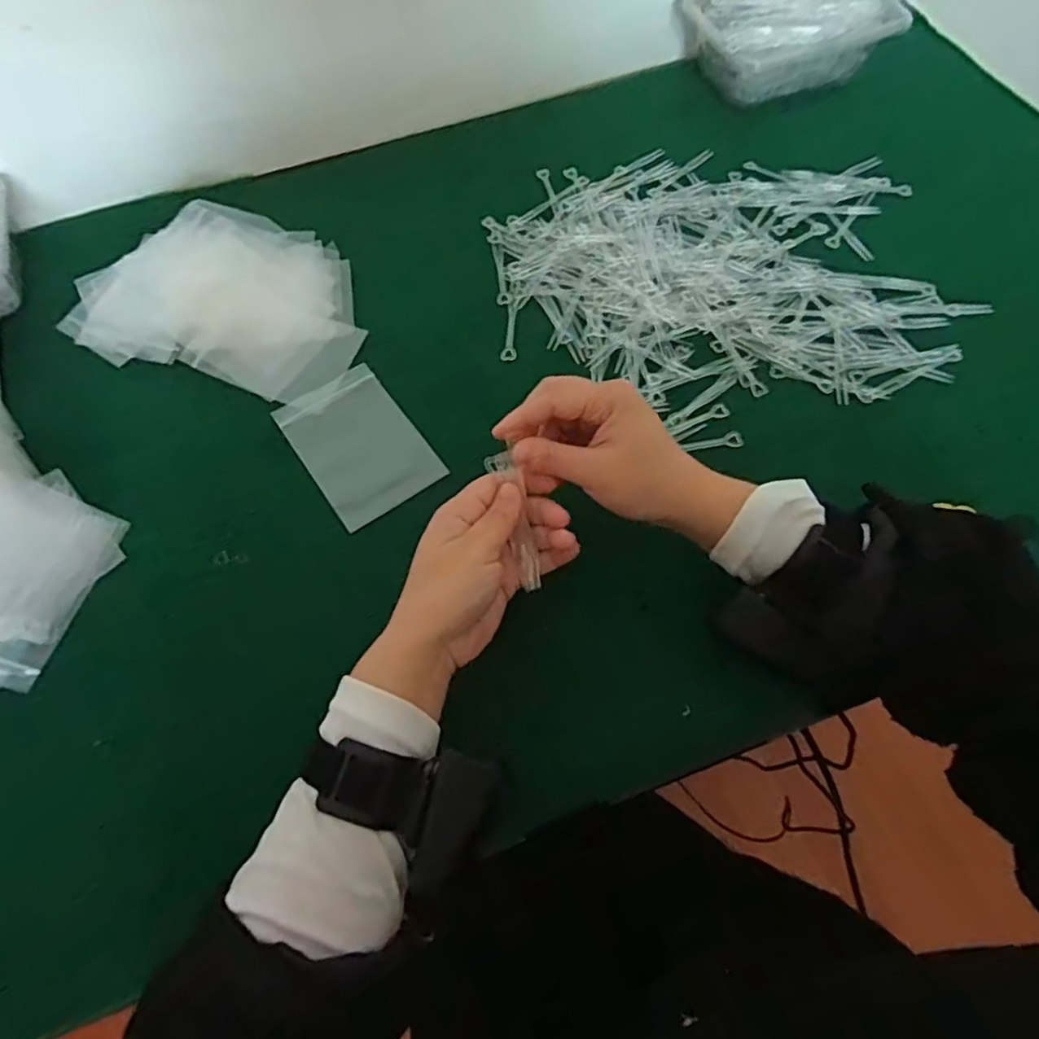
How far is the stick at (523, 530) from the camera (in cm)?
39.0
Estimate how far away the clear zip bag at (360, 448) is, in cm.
47.0
